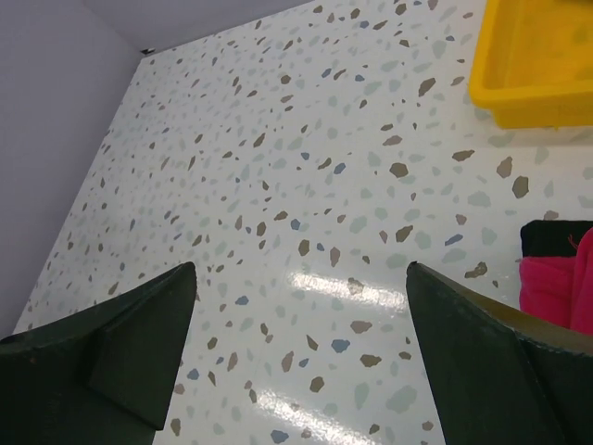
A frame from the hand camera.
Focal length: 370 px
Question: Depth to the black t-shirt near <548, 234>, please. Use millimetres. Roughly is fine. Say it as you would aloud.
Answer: two hundred thirty-nine millimetres

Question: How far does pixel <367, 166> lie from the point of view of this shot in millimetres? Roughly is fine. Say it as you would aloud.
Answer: three hundred ninety-seven millimetres

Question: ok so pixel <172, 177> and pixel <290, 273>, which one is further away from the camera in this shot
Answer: pixel <172, 177>

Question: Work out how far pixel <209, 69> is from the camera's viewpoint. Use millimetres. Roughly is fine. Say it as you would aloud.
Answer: six hundred fifty-eight millimetres

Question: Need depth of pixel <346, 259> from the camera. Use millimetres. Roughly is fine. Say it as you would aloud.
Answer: three hundred sixty-nine millimetres

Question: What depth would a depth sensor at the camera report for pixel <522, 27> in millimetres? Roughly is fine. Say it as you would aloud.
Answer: three hundred fifty-three millimetres

